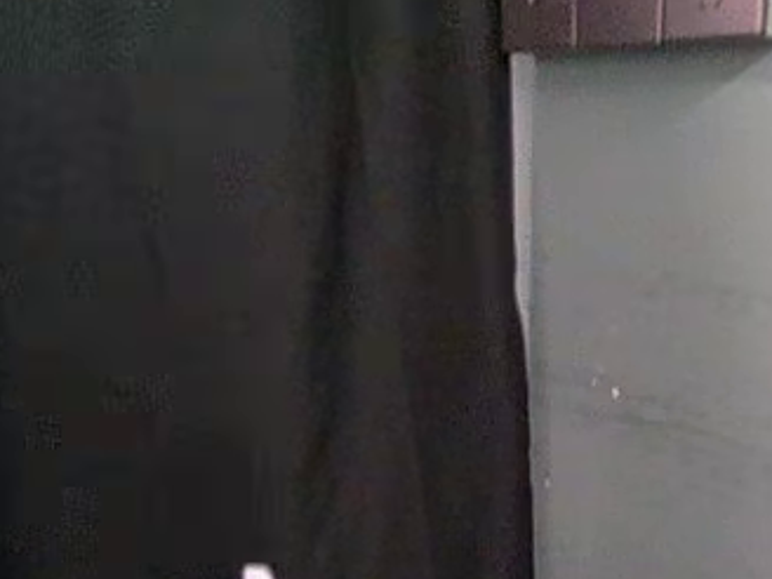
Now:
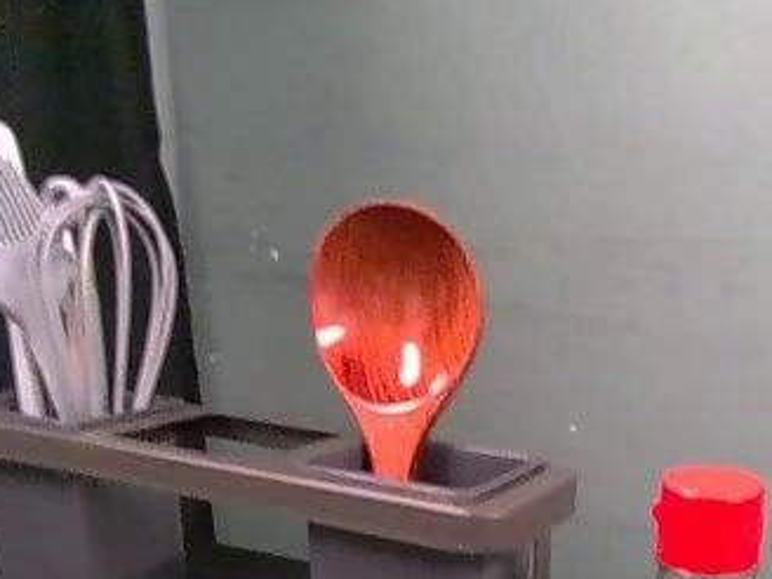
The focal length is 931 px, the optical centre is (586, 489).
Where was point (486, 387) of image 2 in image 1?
out of view
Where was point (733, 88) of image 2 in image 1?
out of view
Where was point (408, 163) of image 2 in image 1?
[763, 319]
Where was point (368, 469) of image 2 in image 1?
out of view
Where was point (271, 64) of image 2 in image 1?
[628, 200]
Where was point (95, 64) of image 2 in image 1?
[458, 202]
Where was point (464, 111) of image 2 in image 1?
out of view
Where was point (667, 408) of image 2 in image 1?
out of view
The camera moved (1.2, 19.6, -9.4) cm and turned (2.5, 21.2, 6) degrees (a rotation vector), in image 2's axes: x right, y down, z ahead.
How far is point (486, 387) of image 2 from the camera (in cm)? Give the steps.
Match in image 1: out of view, so can't triangulate
Estimated depth ~ 88.5 cm
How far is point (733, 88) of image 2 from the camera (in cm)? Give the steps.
Match in image 1: out of view, so can't triangulate
Estimated depth ~ 74.2 cm
